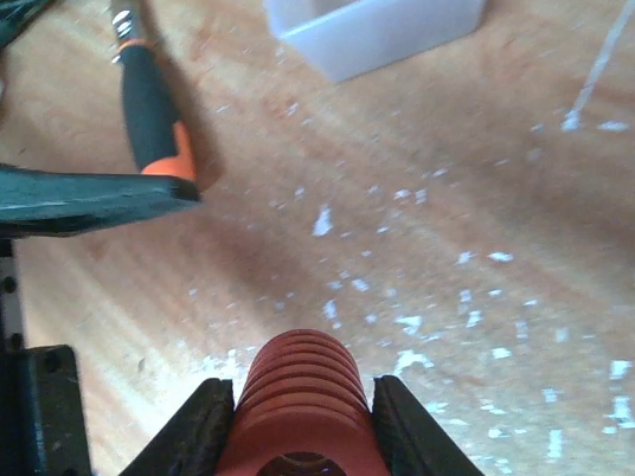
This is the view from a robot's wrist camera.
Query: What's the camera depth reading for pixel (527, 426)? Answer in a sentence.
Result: Pixel (527, 426) lies at roughly 229 mm from the camera.
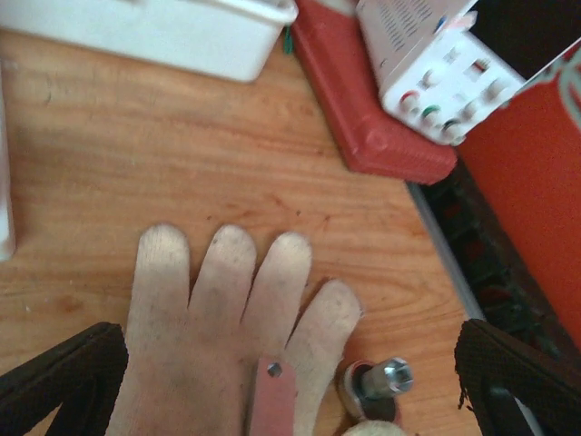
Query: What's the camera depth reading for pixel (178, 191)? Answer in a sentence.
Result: Pixel (178, 191) lies at roughly 222 mm from the camera.
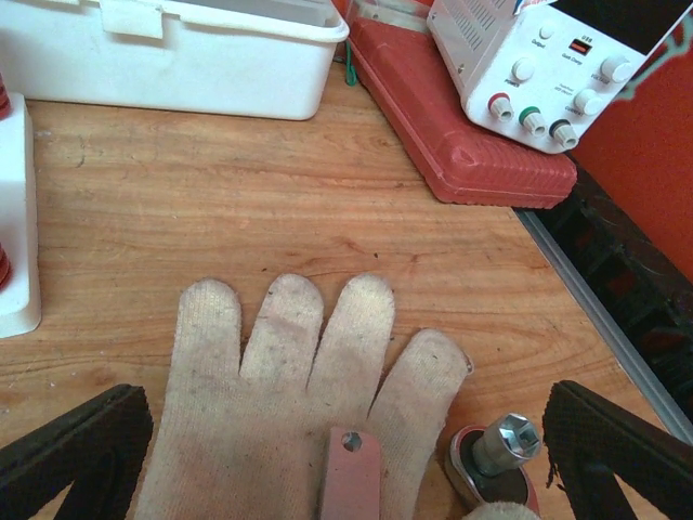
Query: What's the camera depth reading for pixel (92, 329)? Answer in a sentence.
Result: Pixel (92, 329) lies at roughly 174 mm from the camera.
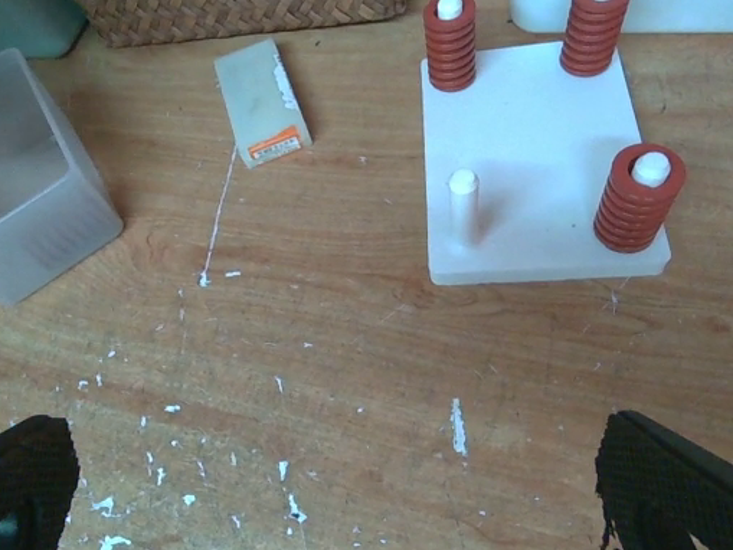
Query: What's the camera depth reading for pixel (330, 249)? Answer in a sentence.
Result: Pixel (330, 249) lies at roughly 337 mm from the camera.
